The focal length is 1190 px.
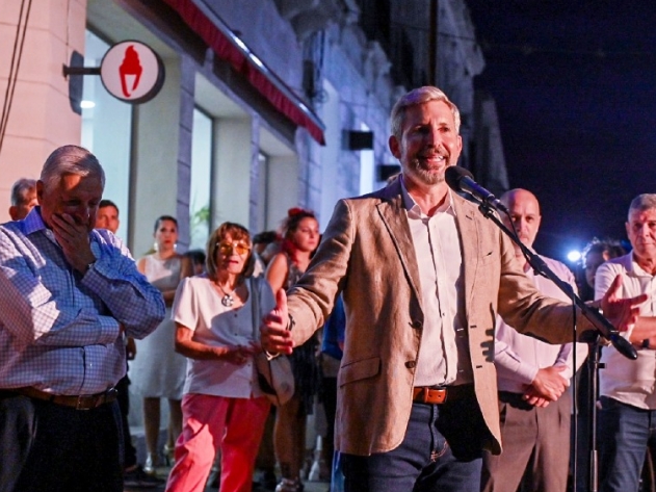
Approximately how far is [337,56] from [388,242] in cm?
1848

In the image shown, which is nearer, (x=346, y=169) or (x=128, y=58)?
(x=128, y=58)

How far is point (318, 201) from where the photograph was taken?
70.8 ft

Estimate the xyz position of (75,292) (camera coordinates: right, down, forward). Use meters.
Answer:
(-1.03, 0.19, 4.87)

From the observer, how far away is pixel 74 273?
16.1 ft

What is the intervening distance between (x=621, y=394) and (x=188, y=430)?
2.70 metres

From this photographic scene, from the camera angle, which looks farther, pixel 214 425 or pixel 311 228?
pixel 311 228

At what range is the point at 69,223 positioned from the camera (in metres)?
4.78

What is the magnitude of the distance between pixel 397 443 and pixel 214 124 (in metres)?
13.1

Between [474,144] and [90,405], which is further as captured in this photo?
[474,144]

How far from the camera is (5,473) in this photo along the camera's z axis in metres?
4.61

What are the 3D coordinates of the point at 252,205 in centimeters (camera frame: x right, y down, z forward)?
(-110, -59, 1722)

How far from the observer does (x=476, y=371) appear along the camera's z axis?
4472mm

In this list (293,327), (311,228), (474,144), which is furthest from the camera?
(474,144)

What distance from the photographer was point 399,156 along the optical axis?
4678 mm

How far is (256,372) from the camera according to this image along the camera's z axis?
7.84m

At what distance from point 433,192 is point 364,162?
73.8 ft

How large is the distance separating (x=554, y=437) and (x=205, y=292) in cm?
264

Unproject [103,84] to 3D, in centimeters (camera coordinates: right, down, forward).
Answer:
(-200, -144, 1066)

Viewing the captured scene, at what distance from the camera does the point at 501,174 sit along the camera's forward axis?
76806 mm

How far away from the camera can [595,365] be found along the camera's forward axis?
445cm

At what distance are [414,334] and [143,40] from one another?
911 centimetres

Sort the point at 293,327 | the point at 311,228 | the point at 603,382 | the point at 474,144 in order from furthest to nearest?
the point at 474,144, the point at 311,228, the point at 603,382, the point at 293,327
